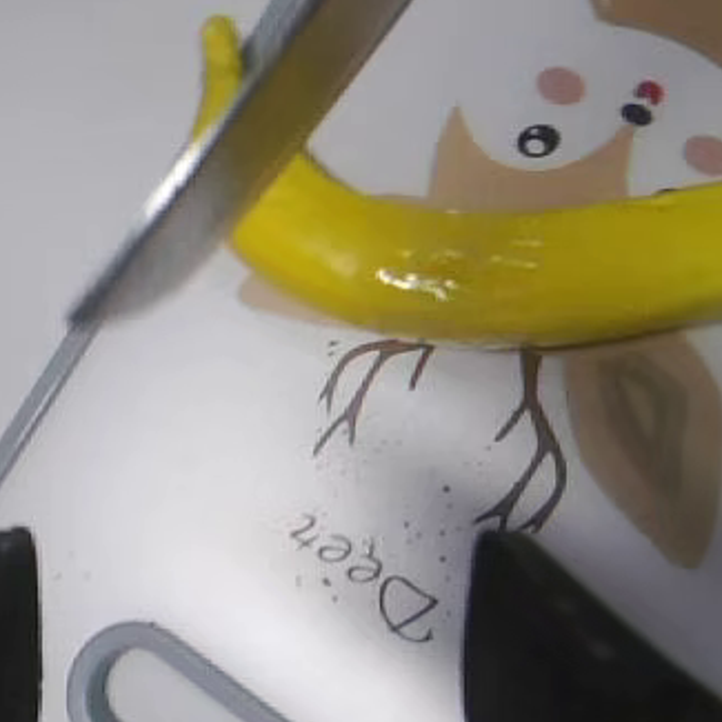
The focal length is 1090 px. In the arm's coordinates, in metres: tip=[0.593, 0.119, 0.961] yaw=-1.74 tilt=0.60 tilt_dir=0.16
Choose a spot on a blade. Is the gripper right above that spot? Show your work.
Blade: pixel (292, 69)
Where the gripper would land: (389, 578)
Offset right in the picture ~ -0.024 m
Offset up in the picture ~ 0.146 m
Picture right, in the arm's axes = (cos(yaw), sin(yaw)) = (cos(-1.74), sin(-1.74)) = (-0.168, -0.986)
Picture up, in the arm's axes = (-sin(yaw), cos(yaw)) = (0.986, -0.168)
Move = offset right * picture right + offset up * picture up = -0.024 * (-0.168, -0.986) + 0.146 * (0.986, -0.168) = (0.148, -0.001) m
New position = tip + move = (0.593, 0.119) + (0.148, -0.001) = (0.741, 0.118) m
Distance to move = sqrt(0.148**2 + (-0.001)**2) = 0.148 m
Lined up (within 0.02 m)? 0.148 >= 0.02, so no
